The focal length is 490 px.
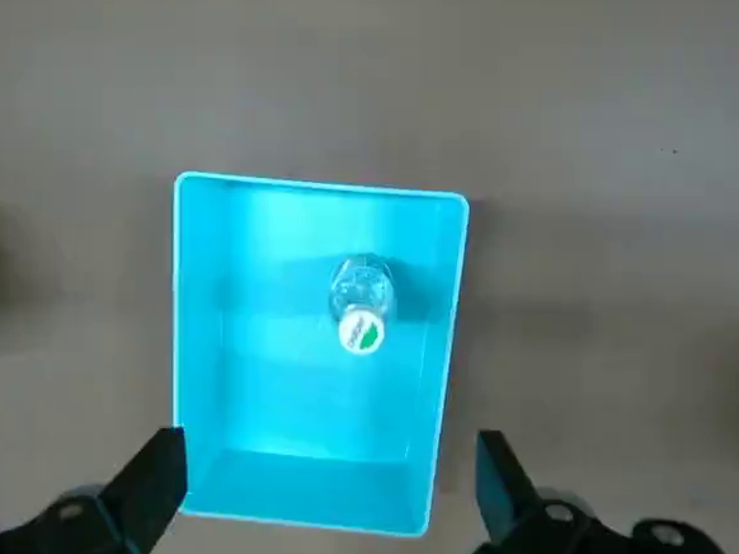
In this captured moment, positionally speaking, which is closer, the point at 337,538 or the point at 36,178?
the point at 36,178

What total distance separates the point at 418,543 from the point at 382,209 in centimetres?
39.7

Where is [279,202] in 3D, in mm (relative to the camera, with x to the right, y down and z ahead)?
(-92, -76, 504)

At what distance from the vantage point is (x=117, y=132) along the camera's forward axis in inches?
19.41

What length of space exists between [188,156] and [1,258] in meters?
0.239

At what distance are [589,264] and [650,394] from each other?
0.164 meters

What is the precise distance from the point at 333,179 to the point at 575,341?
30.8 centimetres

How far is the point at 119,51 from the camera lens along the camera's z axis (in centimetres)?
47.7

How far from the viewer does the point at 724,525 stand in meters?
0.570

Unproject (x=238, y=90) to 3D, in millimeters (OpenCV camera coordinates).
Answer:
(-130, -184, 483)

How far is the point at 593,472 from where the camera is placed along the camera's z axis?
1.837ft

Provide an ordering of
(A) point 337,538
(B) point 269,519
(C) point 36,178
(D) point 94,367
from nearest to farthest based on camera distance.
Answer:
(B) point 269,519 < (C) point 36,178 < (D) point 94,367 < (A) point 337,538

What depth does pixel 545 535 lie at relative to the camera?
90 millimetres

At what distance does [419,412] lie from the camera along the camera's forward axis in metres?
0.521

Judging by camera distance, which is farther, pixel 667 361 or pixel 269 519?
pixel 667 361

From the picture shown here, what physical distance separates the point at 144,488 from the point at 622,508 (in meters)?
0.611

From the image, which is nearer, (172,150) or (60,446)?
(172,150)

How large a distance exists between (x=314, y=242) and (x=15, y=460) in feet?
1.469

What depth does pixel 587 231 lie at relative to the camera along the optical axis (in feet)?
1.655

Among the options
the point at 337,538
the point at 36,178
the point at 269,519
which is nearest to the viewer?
the point at 269,519

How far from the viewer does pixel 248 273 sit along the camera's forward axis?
52.0cm

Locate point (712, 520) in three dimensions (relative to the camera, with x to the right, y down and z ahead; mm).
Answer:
(395, 280, 569)

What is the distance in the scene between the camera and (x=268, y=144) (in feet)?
1.617
